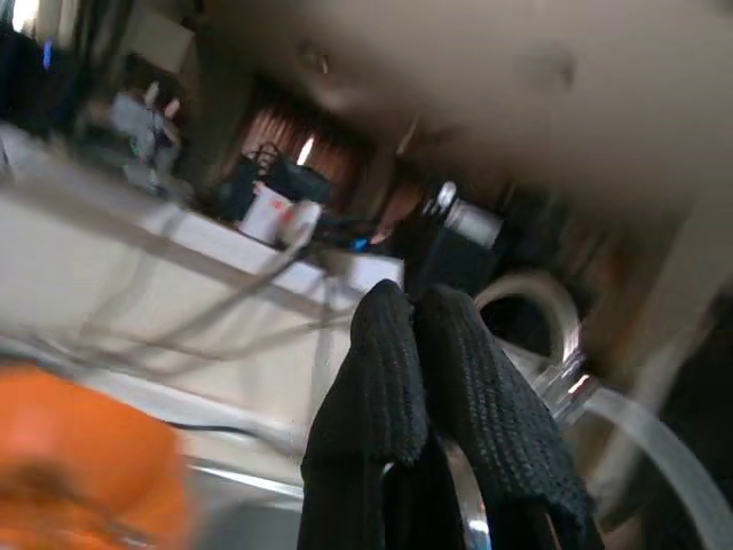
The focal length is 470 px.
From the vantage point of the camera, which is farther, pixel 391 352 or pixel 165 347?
pixel 165 347

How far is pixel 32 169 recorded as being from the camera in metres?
0.461

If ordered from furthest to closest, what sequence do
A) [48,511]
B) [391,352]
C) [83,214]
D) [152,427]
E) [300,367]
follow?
[300,367], [83,214], [152,427], [48,511], [391,352]

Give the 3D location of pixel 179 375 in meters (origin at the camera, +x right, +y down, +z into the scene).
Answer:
(-0.226, 0.122, 0.557)

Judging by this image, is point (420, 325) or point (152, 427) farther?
point (152, 427)

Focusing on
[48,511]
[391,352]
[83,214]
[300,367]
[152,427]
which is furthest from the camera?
[300,367]

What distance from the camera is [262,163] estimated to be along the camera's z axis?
570 millimetres

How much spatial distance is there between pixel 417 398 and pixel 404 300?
2.6 cm

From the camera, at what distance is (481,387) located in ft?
0.215

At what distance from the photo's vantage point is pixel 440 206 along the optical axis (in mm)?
701

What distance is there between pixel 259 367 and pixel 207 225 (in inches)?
7.55

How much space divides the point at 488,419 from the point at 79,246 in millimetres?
552

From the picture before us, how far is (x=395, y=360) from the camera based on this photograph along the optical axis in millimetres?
68

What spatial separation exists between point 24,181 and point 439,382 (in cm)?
54.6

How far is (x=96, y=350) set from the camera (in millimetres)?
515

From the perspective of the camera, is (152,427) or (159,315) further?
(159,315)

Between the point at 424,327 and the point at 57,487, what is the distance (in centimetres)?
38.8

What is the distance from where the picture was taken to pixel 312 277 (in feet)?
1.854

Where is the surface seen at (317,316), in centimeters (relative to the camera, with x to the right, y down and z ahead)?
(-6.3, 5.6, 60.3)

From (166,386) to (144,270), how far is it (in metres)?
0.141

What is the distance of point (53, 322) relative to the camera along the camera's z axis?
50.0cm

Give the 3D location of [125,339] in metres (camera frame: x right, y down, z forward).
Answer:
(-0.277, 0.075, 0.530)

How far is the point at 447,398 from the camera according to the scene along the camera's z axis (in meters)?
0.066
